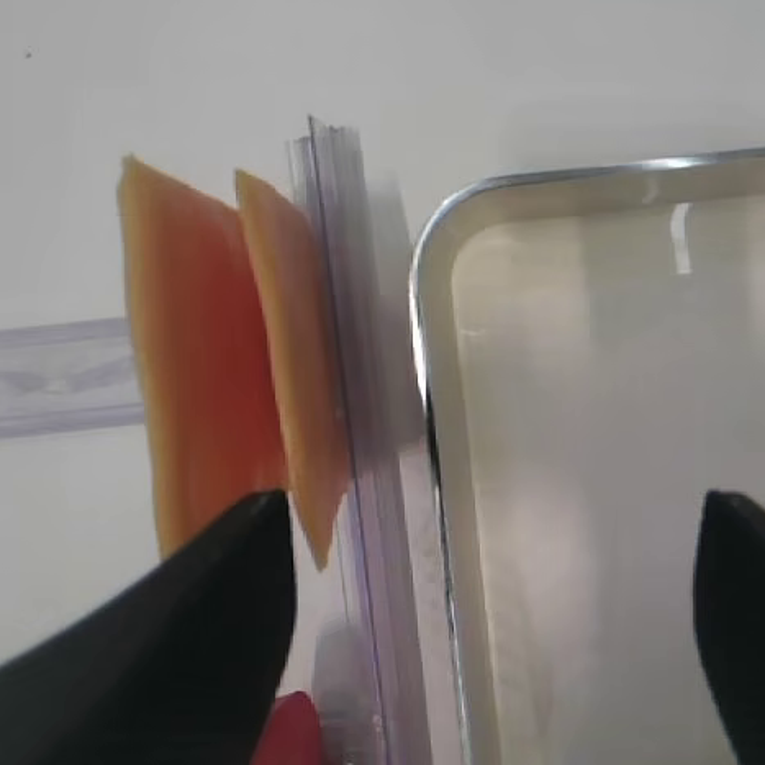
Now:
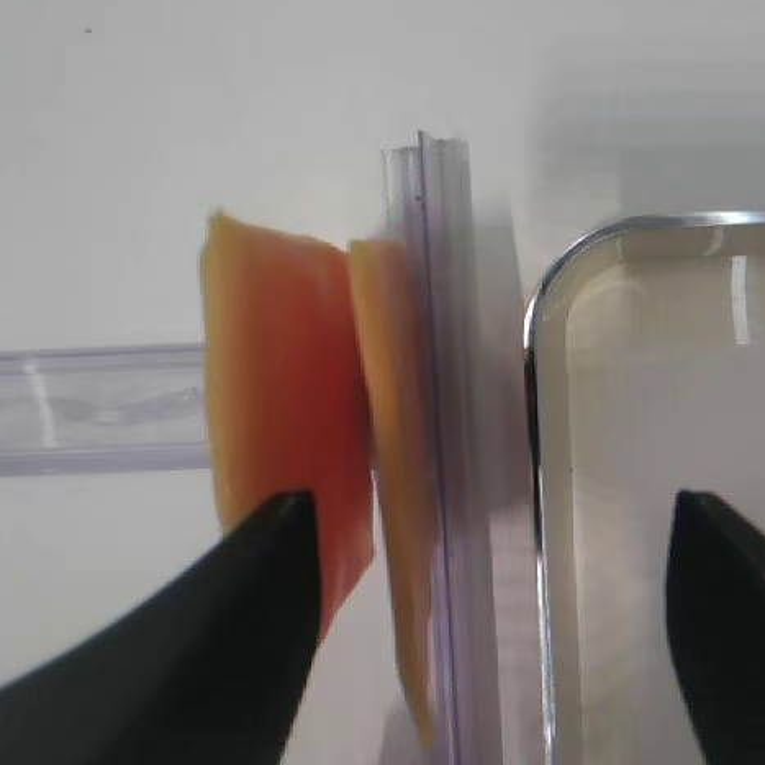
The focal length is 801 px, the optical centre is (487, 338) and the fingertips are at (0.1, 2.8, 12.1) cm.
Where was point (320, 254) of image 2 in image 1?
[226, 212]
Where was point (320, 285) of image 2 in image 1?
[227, 240]
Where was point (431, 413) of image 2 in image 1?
[338, 362]
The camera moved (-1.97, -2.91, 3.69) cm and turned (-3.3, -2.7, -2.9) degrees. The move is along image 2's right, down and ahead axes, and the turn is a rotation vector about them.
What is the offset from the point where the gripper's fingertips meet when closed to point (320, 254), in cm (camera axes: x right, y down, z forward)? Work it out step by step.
In image 1: (226, 212)
Lens distortion: small
With the camera's turn undone = (226, 212) rotated by (3.3, 2.7, 2.9) degrees = (272, 154)
Parallax in y = 154 - 254 = -100 px
Pixels from centre = 154 - 338 = -184 px
Depth = (focal length * move down - pixels from centre * move ahead) / parallax = (801 * (-2.91) - (-184) * 3.69) / (-100) = (-2330.91 - (-678.96)) / (-100) = -1651.95 / (-100) = 16.5 cm
Right of the camera = (x - centre x) * depth / focal length = (320 - 487) * 16.5 / 801 = -3.4 cm
Down from the camera = (y - centre y) * depth / focal length = (254 - 338) * 16.5 / 801 = -1.7 cm
Offset = (right, down, depth) - fingertips = (-3.4, -1.7, 16.5) - (0.1, 2.8, 12.1) = (-3.5, -4.5, 4.4) cm
Would the fingertips close on that exact spot? no
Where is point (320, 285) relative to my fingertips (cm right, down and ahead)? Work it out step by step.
In image 1: (227, 240)
Lens distortion: small
With the camera's turn undone = (227, 240) rotated by (3.3, 2.7, 2.9) degrees = (272, 182)
Parallax in y = 182 - 285 = -103 px
Pixels from centre = 182 - 338 = -156 px
Depth = (focal length * move down - pixels from centre * move ahead) / parallax = (801 * (-2.91) - (-156) * 3.69) / (-103) = (-2330.91 - (-575.64)) / (-103) = -1755.27 / (-103) = 17.0 cm
Right of the camera = (x - centre x) * depth / focal length = (320 - 487) * 17.0 / 801 = -3.5 cm
Down from the camera = (y - centre y) * depth / focal length = (285 - 338) * 17.0 / 801 = -1.1 cm
Offset = (right, down, depth) - fingertips = (-3.5, -1.1, 17.0) - (0.1, 2.8, 12.1) = (-3.6, -3.9, 4.9) cm
Would the fingertips close on that exact spot? no
